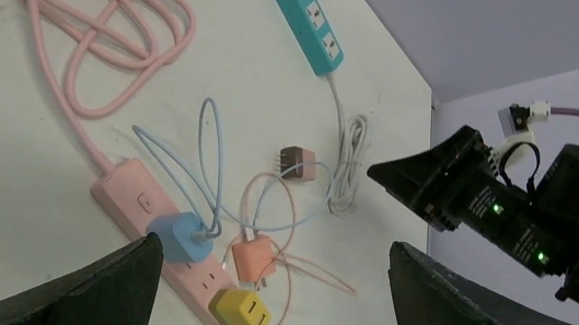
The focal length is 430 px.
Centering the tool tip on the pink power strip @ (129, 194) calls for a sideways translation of 134 millimetres to the left.
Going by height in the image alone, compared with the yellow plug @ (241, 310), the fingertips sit higher.
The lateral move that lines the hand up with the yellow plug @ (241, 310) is 41 millimetres to the left.
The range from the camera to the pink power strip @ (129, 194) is 365 millimetres.
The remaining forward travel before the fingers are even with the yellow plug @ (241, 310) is 87 millimetres.
